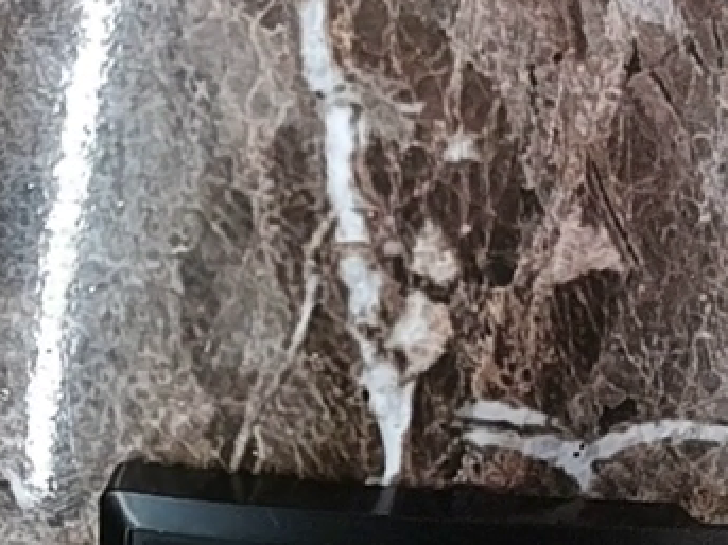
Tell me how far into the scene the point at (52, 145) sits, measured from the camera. The photo places the point at (52, 145) at a depth of 12.1 cm.
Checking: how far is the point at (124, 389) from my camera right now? The distance from the camera to the point at (124, 389) is 12.6 cm.
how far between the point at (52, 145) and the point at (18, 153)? Taking depth into account, the point at (52, 145) and the point at (18, 153) are 0.7 cm apart.
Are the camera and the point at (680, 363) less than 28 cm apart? yes
